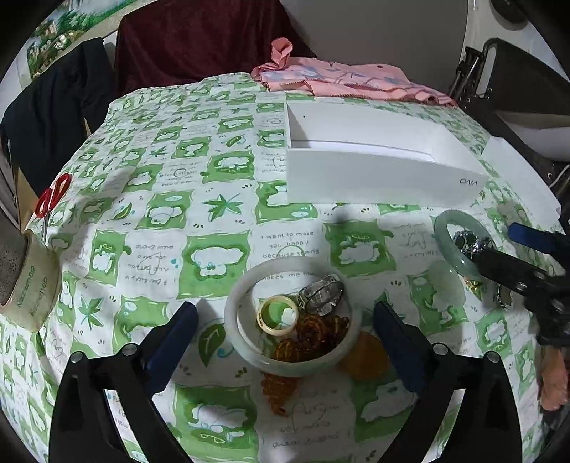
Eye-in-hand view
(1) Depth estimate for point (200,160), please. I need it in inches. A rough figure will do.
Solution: It's roughly 8 inches from the lens.
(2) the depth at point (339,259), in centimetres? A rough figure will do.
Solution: 13 centimetres, roughly.
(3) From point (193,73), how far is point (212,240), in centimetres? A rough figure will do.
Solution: Around 52 centimetres.
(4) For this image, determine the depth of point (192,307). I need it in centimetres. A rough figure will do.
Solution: Close to 10 centimetres.
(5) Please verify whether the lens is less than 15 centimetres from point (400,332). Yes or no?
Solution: Yes
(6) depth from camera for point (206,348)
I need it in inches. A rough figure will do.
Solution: Point (206,348) sits about 4 inches away.
